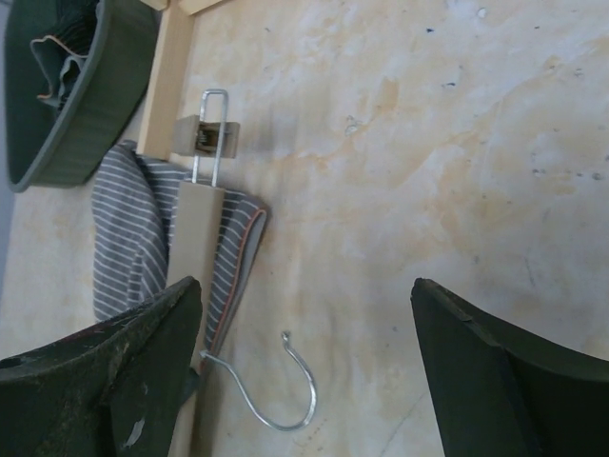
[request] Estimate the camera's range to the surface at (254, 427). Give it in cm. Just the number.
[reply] 24.6
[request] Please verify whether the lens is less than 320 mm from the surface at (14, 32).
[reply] no
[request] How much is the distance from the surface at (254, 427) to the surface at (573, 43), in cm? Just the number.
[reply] 25.3
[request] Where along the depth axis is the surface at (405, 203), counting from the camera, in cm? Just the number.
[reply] 20.0
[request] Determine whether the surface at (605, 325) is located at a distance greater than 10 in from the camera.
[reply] no
